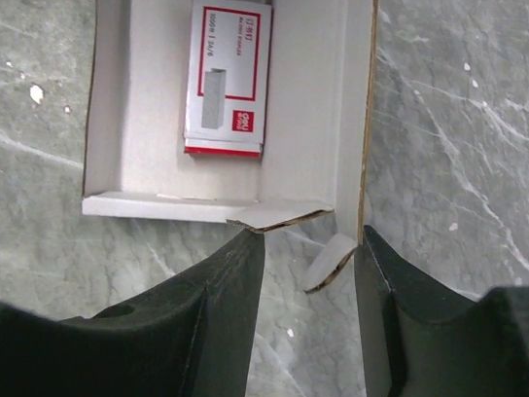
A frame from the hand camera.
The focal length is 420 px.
The distance from the camera to the box at [230, 21] is 20.5 centimetres.
Measured left/right from the fingertips, the box at [230, 21] sits 4.1 centimetres left.
